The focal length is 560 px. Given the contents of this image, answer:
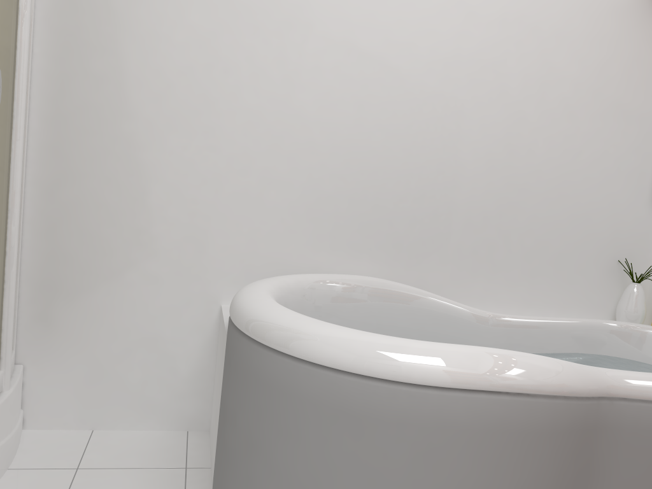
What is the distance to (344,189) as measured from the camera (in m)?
2.13

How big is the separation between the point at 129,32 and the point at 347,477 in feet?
5.12

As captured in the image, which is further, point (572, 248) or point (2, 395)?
point (572, 248)

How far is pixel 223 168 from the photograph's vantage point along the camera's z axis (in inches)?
79.6

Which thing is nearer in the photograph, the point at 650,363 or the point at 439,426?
the point at 439,426

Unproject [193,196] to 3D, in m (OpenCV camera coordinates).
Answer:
(-0.47, -0.17, 2.01)

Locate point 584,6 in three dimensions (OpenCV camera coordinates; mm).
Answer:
(1027, -949, 2246)

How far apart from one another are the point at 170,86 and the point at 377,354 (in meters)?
1.26

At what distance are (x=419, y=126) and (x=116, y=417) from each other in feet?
5.11

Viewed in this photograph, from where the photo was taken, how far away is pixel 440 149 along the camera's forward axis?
219cm

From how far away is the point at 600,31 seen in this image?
2.28 meters

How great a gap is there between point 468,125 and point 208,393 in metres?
1.43

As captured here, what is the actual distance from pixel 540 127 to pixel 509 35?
1.24 feet

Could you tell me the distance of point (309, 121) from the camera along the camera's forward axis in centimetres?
207

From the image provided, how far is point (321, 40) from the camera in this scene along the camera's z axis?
80.3 inches

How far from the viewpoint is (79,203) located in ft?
6.33

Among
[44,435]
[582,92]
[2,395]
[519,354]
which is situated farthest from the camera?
[582,92]

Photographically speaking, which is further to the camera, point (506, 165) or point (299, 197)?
point (506, 165)

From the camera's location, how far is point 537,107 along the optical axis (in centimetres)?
226

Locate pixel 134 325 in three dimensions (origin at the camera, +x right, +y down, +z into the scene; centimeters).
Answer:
(-68, 29, 202)

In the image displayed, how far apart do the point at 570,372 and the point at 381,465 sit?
50 cm

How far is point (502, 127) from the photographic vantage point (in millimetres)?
2236

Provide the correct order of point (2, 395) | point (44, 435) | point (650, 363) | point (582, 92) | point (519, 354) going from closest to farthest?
point (519, 354) < point (2, 395) < point (44, 435) < point (650, 363) < point (582, 92)
